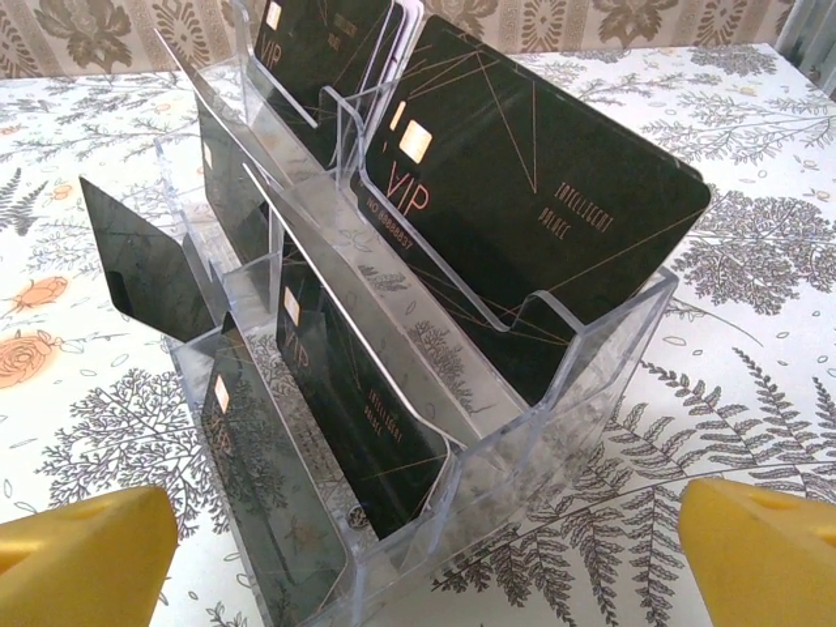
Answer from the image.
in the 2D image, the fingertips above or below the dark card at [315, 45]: below
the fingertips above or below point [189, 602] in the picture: above
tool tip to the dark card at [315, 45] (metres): 0.157
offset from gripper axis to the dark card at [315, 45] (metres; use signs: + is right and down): (-0.037, -0.082)
